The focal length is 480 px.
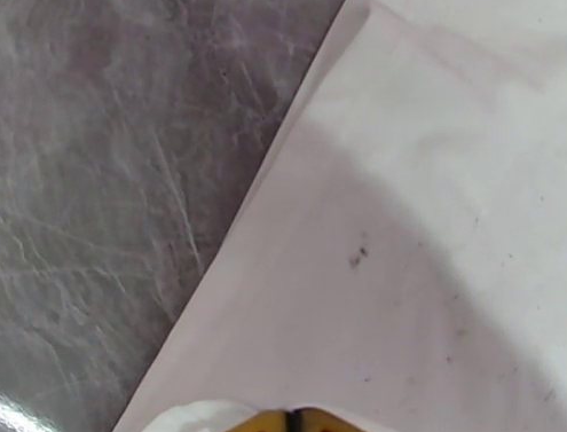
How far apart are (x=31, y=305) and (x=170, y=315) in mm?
54

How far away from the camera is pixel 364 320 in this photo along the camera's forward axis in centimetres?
19.4

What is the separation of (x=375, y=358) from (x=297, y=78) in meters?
0.119

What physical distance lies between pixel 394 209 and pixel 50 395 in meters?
0.159

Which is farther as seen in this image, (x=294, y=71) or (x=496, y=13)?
(x=496, y=13)

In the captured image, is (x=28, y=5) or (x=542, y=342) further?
(x=542, y=342)

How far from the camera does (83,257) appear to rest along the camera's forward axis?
165mm

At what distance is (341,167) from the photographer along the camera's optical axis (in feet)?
0.613

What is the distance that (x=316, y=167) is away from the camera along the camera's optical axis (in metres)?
0.184

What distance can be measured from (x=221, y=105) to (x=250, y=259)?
58 mm

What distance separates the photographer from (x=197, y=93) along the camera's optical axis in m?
0.171

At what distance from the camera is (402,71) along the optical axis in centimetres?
19.1

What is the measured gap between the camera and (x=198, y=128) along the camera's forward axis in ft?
0.565

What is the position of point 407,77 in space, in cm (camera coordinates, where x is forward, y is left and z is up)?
(19.2, -5.2, 5.8)

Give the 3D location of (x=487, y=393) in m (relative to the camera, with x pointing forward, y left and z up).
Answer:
(0.216, -0.102, -0.091)

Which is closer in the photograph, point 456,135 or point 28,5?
point 28,5

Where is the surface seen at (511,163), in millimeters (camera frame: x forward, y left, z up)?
(209, -108, 24)

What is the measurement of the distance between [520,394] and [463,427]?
0.039m

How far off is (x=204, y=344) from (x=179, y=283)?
0.025 meters

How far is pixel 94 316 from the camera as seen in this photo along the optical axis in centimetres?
16.7

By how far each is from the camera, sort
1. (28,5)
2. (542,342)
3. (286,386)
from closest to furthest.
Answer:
(28,5) → (286,386) → (542,342)

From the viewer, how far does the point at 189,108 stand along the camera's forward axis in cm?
17.1

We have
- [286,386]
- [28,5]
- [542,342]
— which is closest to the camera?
[28,5]
